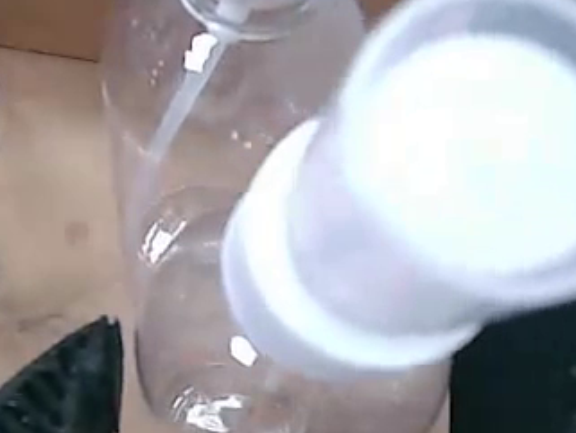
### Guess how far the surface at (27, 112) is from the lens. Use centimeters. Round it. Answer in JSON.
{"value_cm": 21}

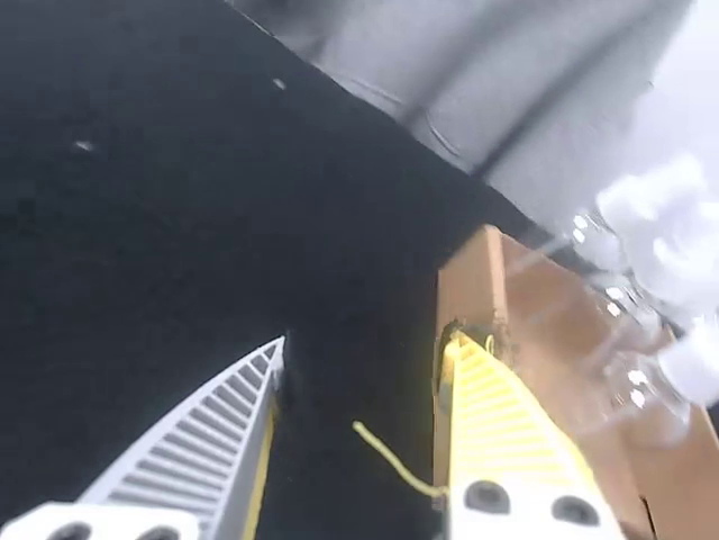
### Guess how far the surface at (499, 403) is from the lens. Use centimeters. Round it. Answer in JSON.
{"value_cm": 10}

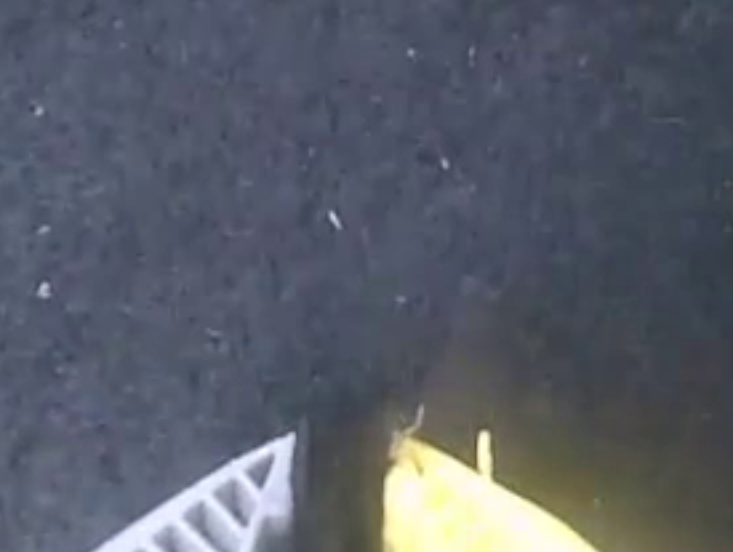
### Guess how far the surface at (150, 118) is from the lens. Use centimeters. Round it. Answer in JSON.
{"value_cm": 14}

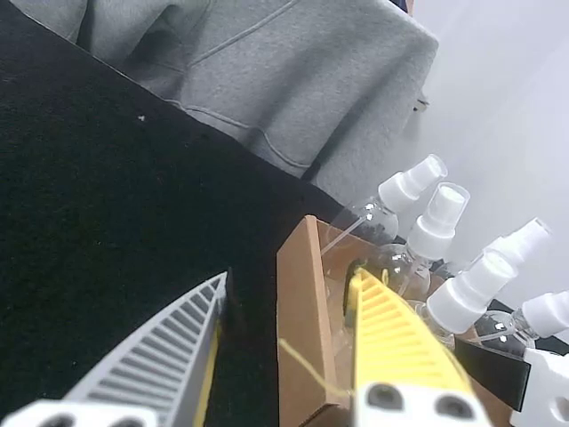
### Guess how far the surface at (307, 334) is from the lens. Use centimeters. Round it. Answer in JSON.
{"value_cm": 24}

